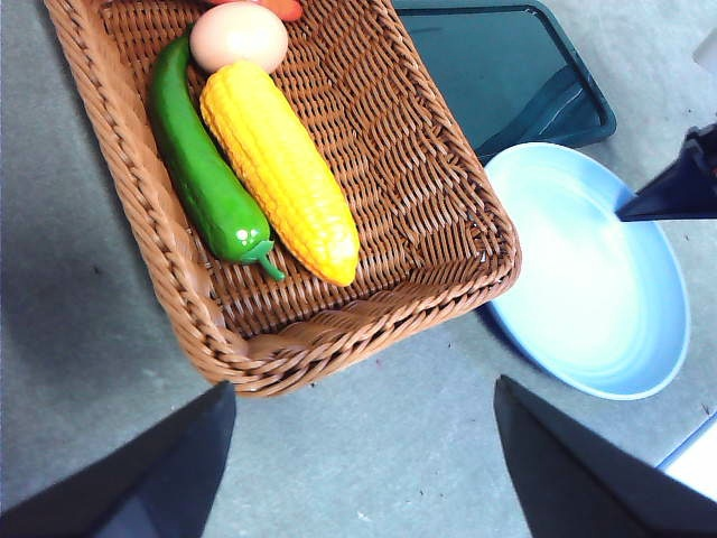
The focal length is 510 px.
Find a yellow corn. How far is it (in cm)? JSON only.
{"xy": [267, 145], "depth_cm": 27.3}
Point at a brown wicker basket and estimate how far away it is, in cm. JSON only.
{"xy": [439, 241], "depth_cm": 32.7}
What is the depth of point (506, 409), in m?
0.11
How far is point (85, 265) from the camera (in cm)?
26.9
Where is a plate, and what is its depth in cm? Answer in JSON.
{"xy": [596, 308], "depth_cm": 40.0}
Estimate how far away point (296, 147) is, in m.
0.28
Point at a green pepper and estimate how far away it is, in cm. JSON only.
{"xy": [230, 221], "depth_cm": 26.4}
